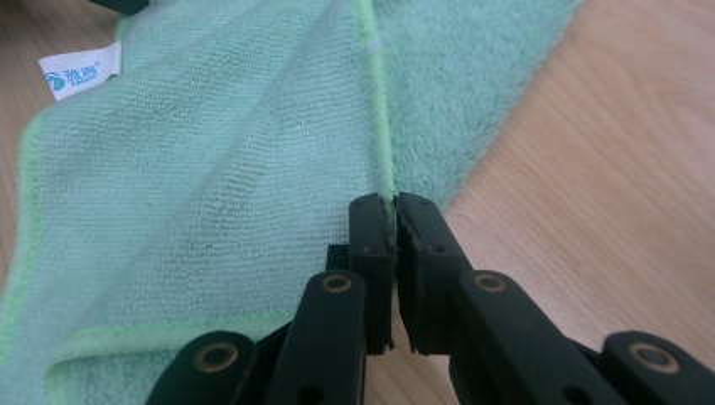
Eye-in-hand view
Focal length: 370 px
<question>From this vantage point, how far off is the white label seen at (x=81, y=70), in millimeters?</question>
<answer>about 160 millimeters</answer>
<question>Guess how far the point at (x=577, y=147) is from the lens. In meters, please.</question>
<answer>about 0.131 meters</answer>
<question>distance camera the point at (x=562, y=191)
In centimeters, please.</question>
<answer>about 12.5 centimeters</answer>
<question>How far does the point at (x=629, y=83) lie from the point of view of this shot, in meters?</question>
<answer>about 0.138 meters</answer>
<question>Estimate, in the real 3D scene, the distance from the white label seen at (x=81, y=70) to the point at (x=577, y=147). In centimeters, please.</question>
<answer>about 20.5 centimeters</answer>
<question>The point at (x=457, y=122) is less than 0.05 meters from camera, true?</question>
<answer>no</answer>
